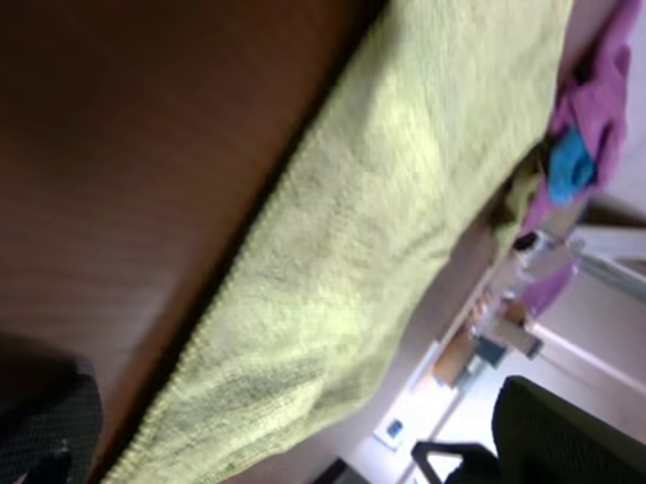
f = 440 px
Please report the distance between the lens and point (633, 49).
(A) 1223 millimetres
(B) 697 millimetres
-> B
Please report the distance between the lens and point (552, 244).
(A) 4465 millimetres
(B) 2489 millimetres
(C) 1387 millimetres
(D) 773 millimetres
-> C
Please report the distance between the lens and point (205, 32).
(A) 72 millimetres
(B) 24 millimetres
(C) 41 millimetres
(D) 124 millimetres
-> A
Please report the distance between the lens and point (393, 199).
(A) 199 millimetres
(B) 390 millimetres
-> A
Please report the distance between the lens and point (358, 195).
(A) 292 millimetres
(B) 162 millimetres
(C) 90 millimetres
(D) 527 millimetres
-> B
